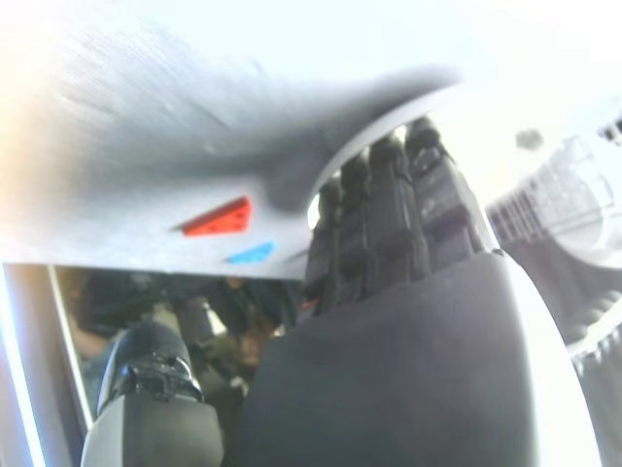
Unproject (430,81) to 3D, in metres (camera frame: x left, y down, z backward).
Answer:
(-0.053, -0.092, -0.175)

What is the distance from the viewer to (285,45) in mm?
114

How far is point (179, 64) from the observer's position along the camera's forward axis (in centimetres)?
10.4

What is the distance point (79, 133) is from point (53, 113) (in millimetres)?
13

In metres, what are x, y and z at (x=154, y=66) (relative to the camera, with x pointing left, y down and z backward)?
(0.057, -0.058, -0.100)

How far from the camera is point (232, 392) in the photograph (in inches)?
86.04

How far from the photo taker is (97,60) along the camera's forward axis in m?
0.09

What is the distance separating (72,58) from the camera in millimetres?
86

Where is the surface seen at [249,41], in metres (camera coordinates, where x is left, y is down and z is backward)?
(0.028, -0.069, -0.107)

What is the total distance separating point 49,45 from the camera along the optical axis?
8.0 centimetres

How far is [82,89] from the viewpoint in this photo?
96 millimetres

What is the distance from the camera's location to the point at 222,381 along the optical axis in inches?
85.72

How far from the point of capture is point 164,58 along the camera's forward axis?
9.9cm
